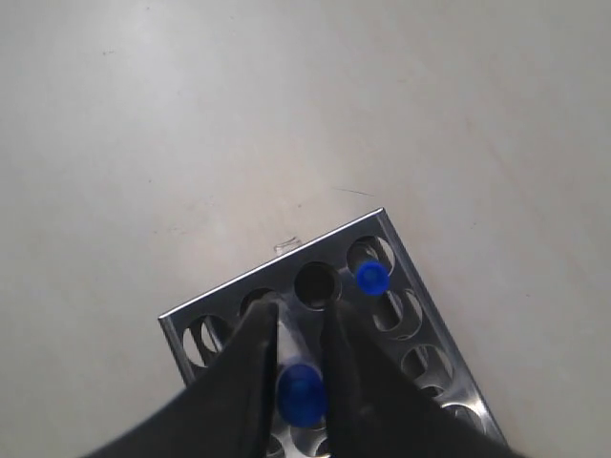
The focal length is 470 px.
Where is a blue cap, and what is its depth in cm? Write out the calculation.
Position in the image: (372, 274)
Edges: (372, 260), (372, 295)
Size in the image = 295 - 260 = 35 px
True size ≈ 1.2 cm
Distance = focal length * true size / size in the image = 470 * 1.2 / 35 = 16.1 cm
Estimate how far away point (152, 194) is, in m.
0.297
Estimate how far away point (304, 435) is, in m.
0.194
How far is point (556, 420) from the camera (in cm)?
27.5
